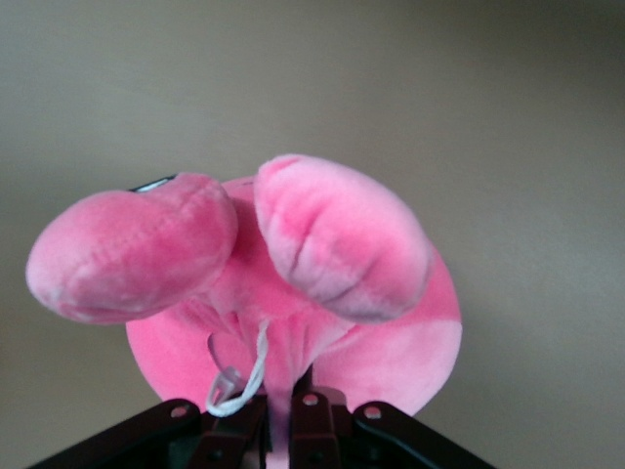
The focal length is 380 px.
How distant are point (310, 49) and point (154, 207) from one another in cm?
22.3

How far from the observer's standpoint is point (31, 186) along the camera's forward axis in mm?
300

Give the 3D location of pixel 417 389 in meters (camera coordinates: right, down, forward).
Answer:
(0.044, 0.066, 0.162)

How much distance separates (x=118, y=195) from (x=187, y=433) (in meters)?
0.08

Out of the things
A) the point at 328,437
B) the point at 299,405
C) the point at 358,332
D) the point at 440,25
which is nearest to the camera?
the point at 328,437

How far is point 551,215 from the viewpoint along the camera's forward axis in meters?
0.30

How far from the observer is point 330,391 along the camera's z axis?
13.3 centimetres

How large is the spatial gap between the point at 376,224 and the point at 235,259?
51mm

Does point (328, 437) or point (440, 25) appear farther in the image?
point (440, 25)

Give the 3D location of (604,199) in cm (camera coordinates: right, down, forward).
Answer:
(22.9, -2.9, 29.6)

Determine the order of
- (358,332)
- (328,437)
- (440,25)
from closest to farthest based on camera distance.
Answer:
(328,437)
(358,332)
(440,25)

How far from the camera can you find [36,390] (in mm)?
306

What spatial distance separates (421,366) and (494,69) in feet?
0.81

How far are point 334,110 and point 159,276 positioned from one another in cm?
22.0

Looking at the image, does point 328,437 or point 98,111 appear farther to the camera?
point 98,111

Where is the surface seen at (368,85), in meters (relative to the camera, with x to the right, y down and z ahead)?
(0.042, -0.118, 0.295)

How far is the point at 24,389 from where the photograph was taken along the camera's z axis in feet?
1.01

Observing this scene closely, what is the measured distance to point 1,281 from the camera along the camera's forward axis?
0.30m

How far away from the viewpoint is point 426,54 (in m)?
0.29

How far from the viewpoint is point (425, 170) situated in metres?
0.30

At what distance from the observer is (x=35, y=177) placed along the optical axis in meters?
0.30

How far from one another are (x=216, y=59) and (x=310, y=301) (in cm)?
24.5

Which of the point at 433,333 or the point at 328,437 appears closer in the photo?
the point at 328,437
